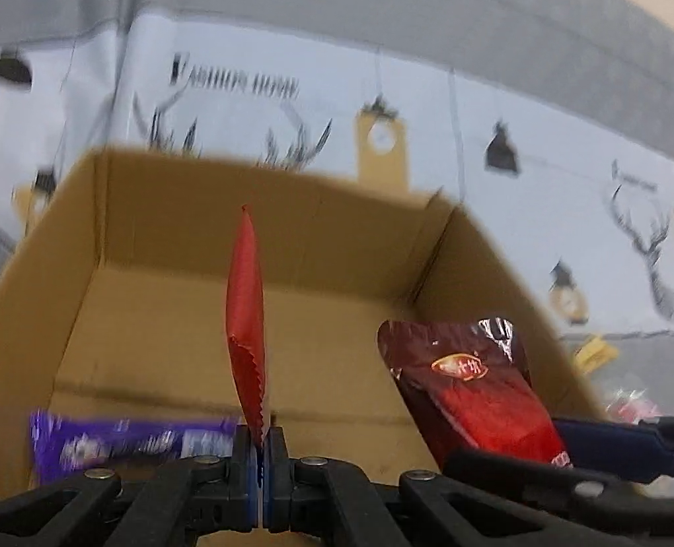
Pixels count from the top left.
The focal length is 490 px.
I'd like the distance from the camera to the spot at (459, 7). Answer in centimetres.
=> I'd say 55.6 centimetres.
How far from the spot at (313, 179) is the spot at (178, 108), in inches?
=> Close to 6.8 inches.
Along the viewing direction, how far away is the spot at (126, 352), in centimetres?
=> The spot at (126, 352) sits about 29.1 centimetres away.
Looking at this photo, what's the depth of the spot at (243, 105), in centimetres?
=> The camera is 44.8 centimetres from the spot at (243, 105).
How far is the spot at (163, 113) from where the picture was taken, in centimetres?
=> It's roughly 41.6 centimetres from the lens.
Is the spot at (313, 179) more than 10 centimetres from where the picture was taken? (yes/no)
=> yes
